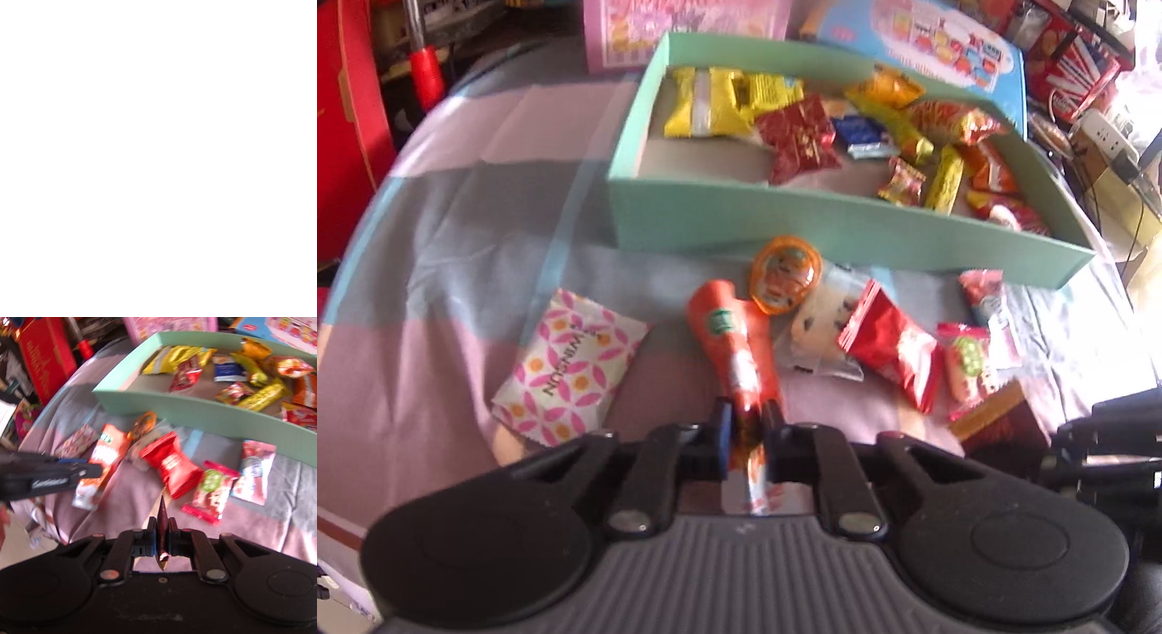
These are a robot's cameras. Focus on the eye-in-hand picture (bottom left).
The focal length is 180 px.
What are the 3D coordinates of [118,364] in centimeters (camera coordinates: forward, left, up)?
(28.3, 7.4, 20.3)

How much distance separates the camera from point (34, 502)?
25.7 centimetres

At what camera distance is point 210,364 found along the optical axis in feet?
0.982

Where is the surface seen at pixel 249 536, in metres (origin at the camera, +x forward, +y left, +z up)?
(0.164, -0.095, -0.064)

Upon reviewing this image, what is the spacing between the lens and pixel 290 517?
6.24 inches

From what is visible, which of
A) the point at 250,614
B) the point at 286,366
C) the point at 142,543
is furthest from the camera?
the point at 286,366

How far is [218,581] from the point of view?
0.166 ft

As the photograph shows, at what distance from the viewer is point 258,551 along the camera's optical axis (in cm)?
6.7

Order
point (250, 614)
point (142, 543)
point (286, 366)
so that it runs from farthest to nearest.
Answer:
point (286, 366) > point (142, 543) > point (250, 614)

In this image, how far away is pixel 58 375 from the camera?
0.627 metres

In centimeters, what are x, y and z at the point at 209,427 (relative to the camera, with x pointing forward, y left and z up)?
(22.4, -6.7, 6.2)

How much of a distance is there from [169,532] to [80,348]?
69.4 centimetres

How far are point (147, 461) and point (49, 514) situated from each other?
170mm

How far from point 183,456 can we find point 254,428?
9.1cm

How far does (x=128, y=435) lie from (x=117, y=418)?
0.063 metres

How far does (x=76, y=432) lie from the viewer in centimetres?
29.7

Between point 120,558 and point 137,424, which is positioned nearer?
point 120,558

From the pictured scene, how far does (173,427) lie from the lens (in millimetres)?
252

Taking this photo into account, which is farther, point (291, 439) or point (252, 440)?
point (252, 440)

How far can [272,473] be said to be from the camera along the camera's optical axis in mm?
187

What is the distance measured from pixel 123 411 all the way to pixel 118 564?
0.861 feet

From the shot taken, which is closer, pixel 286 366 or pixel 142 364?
pixel 286 366

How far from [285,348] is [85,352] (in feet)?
2.042
